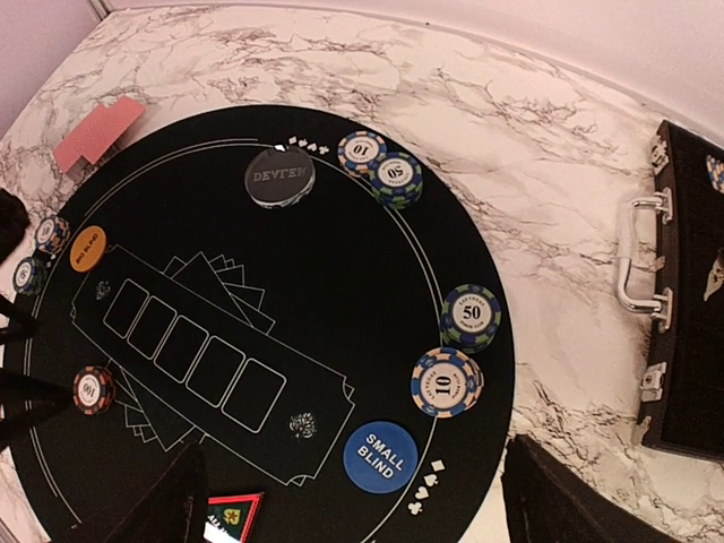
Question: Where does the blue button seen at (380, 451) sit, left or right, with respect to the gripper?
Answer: right

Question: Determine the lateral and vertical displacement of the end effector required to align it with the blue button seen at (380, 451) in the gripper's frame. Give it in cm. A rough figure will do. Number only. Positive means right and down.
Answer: (2, 12)

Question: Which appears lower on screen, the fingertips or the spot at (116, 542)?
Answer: the spot at (116, 542)

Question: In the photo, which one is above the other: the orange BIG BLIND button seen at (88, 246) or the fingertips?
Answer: the orange BIG BLIND button seen at (88, 246)

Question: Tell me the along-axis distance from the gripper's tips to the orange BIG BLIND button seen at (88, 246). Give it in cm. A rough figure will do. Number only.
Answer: 24

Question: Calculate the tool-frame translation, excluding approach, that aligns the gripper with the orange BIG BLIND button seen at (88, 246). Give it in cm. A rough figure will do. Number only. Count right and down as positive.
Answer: (-26, 3)

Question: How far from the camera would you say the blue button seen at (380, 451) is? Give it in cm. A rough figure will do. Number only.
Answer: 23

